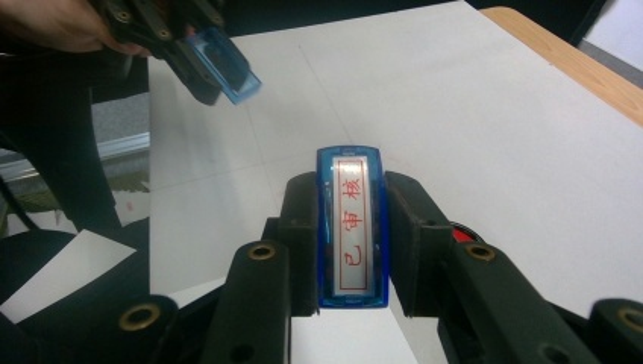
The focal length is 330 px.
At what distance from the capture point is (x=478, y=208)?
28.8cm

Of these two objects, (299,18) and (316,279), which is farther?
(299,18)

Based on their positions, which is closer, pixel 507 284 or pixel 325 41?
pixel 507 284

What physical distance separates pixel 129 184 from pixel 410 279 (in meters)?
1.266

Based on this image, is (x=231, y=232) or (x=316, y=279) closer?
(x=316, y=279)

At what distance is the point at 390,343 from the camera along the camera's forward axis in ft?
0.721

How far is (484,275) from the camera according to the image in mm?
63

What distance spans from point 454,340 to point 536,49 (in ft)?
1.748

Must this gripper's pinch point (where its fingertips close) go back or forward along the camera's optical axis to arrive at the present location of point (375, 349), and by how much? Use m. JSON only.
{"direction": "forward", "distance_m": 0.105}

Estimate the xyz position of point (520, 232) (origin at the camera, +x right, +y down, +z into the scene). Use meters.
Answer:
(0.166, 0.043, 0.272)

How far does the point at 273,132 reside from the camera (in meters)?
0.349

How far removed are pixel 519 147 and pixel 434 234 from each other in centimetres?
31.7

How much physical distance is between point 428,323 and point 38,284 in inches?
11.80

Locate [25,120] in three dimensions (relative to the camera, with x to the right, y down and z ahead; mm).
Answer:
(-309, -64, 342)

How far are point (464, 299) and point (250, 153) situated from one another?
28.9cm

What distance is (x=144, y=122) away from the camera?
1.348m

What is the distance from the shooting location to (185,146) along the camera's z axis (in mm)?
338

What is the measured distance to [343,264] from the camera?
8.6 cm

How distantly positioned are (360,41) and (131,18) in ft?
1.060

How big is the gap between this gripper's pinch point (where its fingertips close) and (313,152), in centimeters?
22.2

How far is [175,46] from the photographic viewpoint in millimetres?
203

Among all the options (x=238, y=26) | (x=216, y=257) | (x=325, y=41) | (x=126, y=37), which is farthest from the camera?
(x=238, y=26)

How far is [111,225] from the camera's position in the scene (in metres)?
0.505

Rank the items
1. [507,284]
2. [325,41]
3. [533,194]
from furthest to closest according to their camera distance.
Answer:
[325,41] > [533,194] > [507,284]

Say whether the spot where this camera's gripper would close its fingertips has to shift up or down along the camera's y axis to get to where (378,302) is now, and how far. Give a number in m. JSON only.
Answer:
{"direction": "down", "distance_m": 0.024}

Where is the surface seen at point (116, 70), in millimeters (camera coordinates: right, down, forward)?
(-205, -111, 327)

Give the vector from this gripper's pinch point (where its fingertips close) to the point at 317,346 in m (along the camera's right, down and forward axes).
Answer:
(-0.011, 0.104, 0.107)
